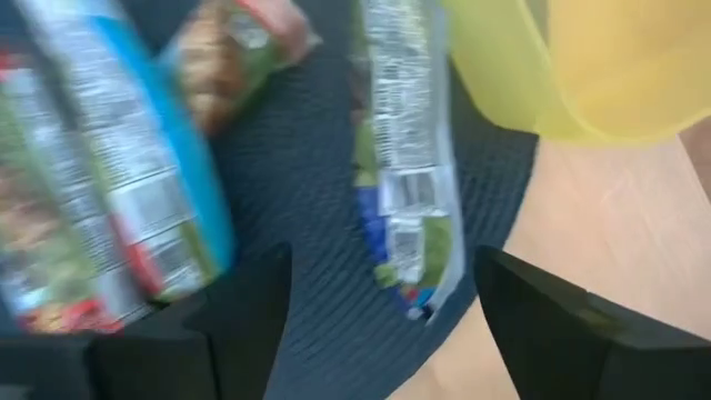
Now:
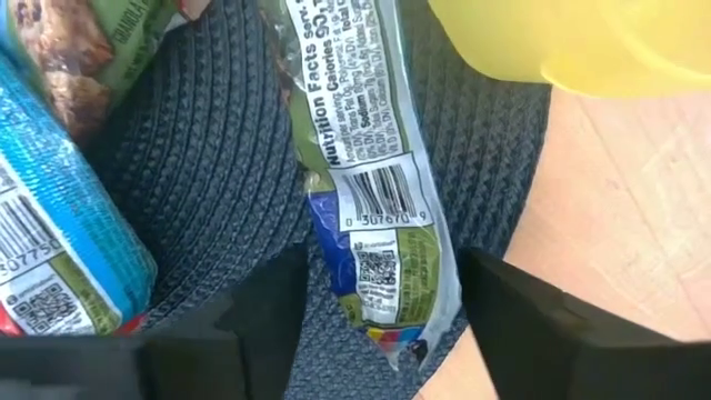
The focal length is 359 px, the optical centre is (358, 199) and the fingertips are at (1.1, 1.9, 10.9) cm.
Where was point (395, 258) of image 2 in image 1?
[419, 238]
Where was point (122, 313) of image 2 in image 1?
[218, 272]
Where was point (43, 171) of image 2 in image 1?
[184, 162]
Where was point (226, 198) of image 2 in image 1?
[298, 194]
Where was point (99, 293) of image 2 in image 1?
[206, 254]
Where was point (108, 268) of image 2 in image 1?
[213, 237]
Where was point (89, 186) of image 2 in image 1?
[210, 176]
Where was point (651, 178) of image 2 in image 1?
[607, 206]
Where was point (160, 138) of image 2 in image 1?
[259, 147]
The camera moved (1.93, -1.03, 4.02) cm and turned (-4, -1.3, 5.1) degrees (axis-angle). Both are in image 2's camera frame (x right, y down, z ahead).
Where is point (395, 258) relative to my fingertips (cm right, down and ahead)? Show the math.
In image 1: (419, 238)
Lens distortion: small
With the camera's turn undone = (419, 238) rotated by (4, 1.3, -5.1) degrees = (429, 207)
Disparity in y = 207 − 258 = -51 px
Pixels from centre = 207 − 199 = 8 px
Depth = (focal length × move down − pixels from centre × move ahead) / disparity = (359 × (-1.03) − 8 × 4.02) / (-51) = (-369.77 − 32.16) / (-51) = -401.93 / (-51) = 7.9 cm
Right of the camera = (x − centre x) × depth / focal length = (395 − 358) × 7.9 / 359 = 0.8 cm
Down from the camera = (y − centre y) × depth / focal length = (258 − 199) × 7.9 / 359 = 1.3 cm
Offset = (right, down, depth) − fingertips = (0.8, 1.3, 7.9) − (1.1, 1.9, 10.9) = (-0.3, -0.6, -3.0) cm
Between the fingers? maybe
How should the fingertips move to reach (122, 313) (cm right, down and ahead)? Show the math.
In image 1: (218, 272)
Lens distortion: small
With the camera's turn undone = (218, 272) rotated by (4, 1.3, -5.1) degrees = (235, 257)
Disparity in x = 235 − 122 = 113 px
Pixels from centre = 235 − 358 = -123 px
Depth = (focal length × move right − pixels from centre × move ahead) / disparity = (359 × 1.93 − (-123) × 4.02) / 113 = (692.87 − (-494.46)) / 113 = 1187.33 / 113 = 10.5 cm
Right of the camera = (x − centre x) × depth / focal length = (122 − 358) × 10.5 / 359 = -6.9 cm
Down from the camera = (y − centre y) × depth / focal length = (313 − 199) × 10.5 / 359 = 3.3 cm
Offset = (right, down, depth) − fingertips = (-6.9, 3.3, 10.5) − (1.1, 1.9, 10.9) = (-8.0, 1.4, -0.4) cm
Between the fingers? no
